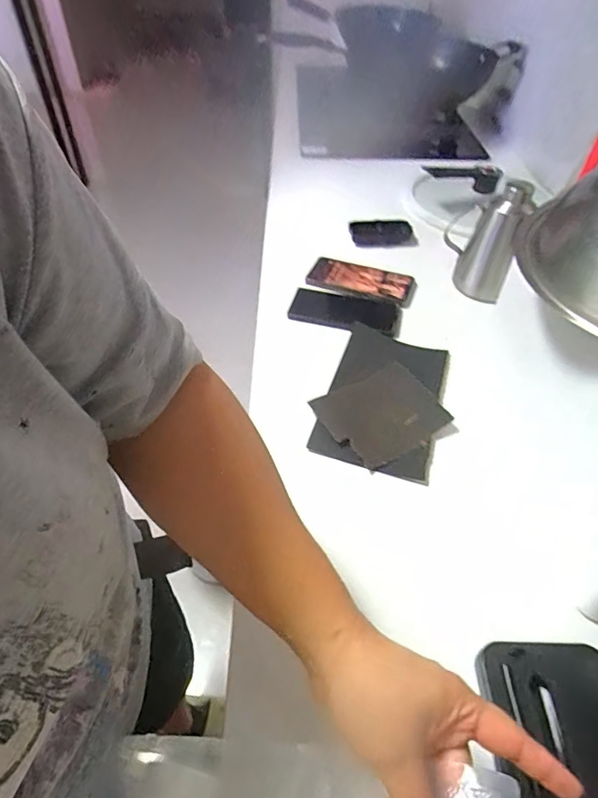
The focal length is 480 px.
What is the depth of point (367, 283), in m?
0.749
